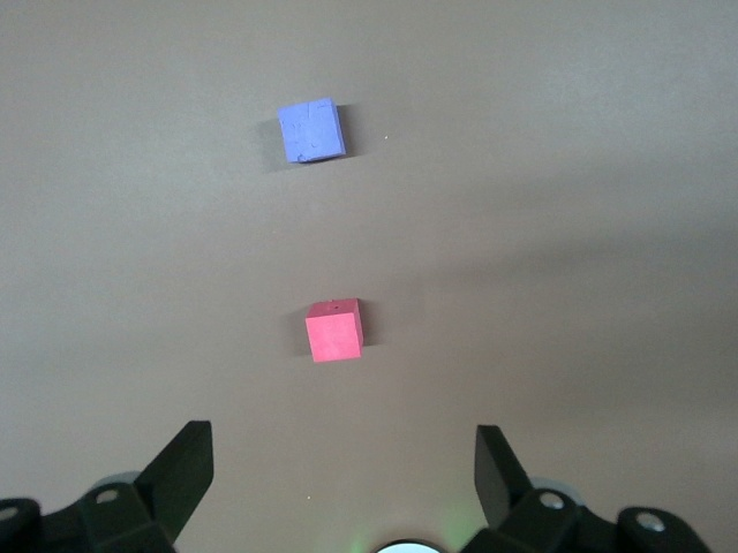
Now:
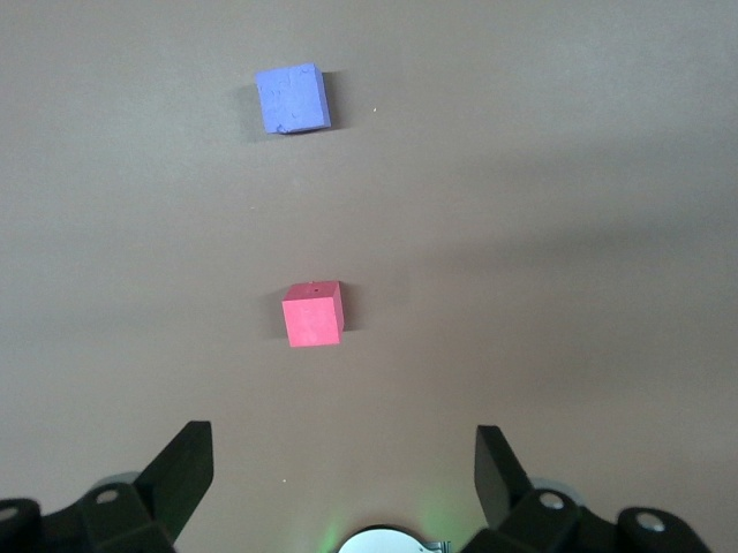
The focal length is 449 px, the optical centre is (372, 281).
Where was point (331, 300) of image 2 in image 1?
[351, 315]
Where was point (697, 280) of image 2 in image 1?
[698, 284]
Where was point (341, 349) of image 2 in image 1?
[362, 363]
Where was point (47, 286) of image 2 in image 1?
[81, 313]
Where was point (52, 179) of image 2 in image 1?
[88, 213]
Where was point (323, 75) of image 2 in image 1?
[337, 108]
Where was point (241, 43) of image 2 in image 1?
[262, 82]
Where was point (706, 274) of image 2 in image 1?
[706, 278]
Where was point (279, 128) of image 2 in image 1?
[300, 157]
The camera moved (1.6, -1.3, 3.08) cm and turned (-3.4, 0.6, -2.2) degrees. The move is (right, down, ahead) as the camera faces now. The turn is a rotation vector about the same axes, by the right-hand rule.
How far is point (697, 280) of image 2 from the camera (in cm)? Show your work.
In image 1: (698, 284)
Lens distortion: small
Corrected for the turn = (698, 284) rotated by (3.4, -0.6, 2.2) degrees = (691, 270)
Disparity in y = 270 − 280 = -10 px
Pixels from centre = 270 − 281 = -11 px
Depth = (focal length × move down − pixels from centre × move ahead) / disparity = (449 × (-1.3) − (-11) × 3.08) / (-10) = (-583.7 − (-33.88)) / (-10) = -549.82 / (-10) = 55.0 cm
